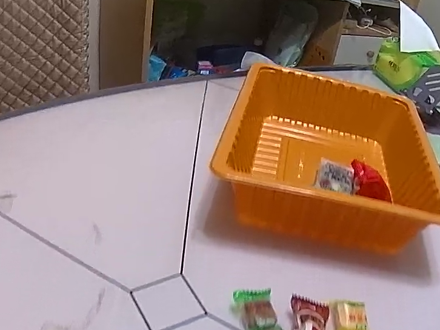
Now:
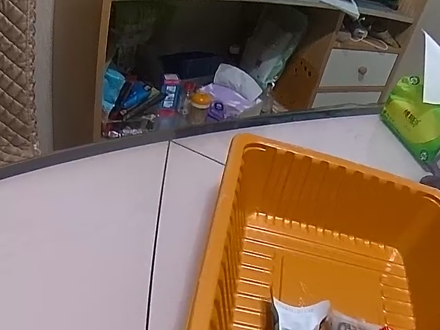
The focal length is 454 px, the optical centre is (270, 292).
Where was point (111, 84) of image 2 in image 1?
[154, 67]
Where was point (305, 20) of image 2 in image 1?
[316, 12]
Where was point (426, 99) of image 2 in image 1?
[403, 49]
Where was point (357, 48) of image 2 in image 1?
[364, 34]
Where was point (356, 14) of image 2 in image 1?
[359, 3]
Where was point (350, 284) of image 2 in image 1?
[339, 157]
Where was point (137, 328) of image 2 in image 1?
[186, 169]
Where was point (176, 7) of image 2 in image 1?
[205, 7]
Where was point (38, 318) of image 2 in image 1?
[118, 164]
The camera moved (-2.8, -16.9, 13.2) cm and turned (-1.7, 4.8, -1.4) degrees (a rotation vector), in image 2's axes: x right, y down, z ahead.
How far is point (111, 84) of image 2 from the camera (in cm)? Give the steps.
In image 1: (154, 67)
Lens distortion: too large to triangulate
Estimated depth ≈ 85.3 cm
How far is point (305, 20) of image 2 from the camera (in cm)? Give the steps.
In image 1: (316, 12)
Lens distortion: too large to triangulate
Estimated depth ≈ 101.0 cm
